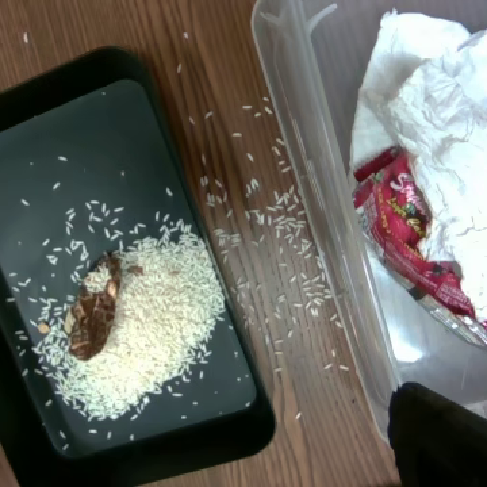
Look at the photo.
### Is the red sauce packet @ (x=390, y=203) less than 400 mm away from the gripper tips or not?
Yes.

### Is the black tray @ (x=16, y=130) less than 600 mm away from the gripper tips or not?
Yes.

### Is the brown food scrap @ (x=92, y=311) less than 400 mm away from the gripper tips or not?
Yes.

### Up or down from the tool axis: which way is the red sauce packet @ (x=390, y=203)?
Down.

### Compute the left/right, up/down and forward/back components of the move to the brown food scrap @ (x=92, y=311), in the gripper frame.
Left 60 mm / down 97 mm / forward 174 mm.

